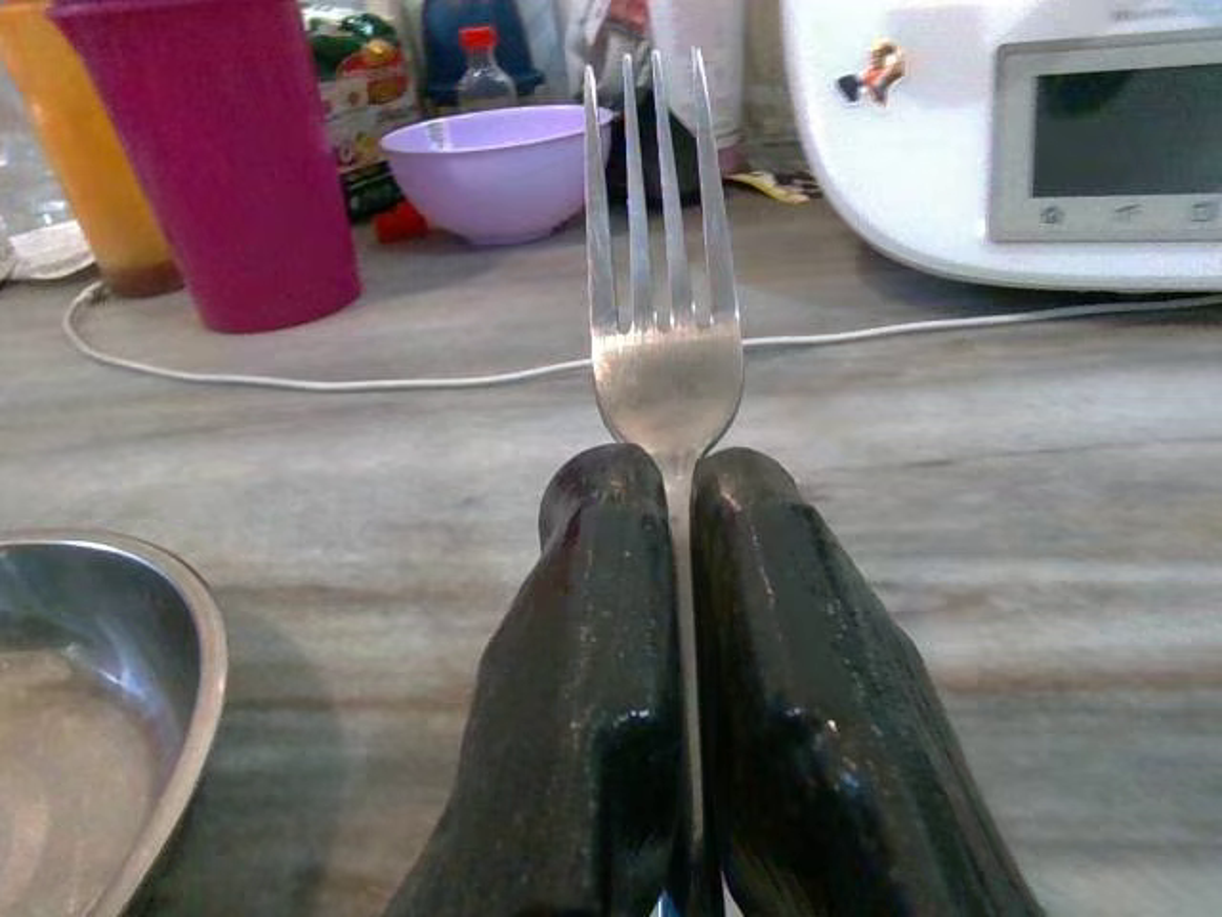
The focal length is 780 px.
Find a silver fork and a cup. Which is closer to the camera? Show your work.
Silver fork: pixel (669, 362), depth ≈ 11.9 cm
Cup: pixel (205, 81), depth ≈ 31.8 cm
Compare the depths: 11.9 < 31.8
Closer: silver fork
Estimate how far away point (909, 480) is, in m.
0.203
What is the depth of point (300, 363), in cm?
32.3
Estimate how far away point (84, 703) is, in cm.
16.1
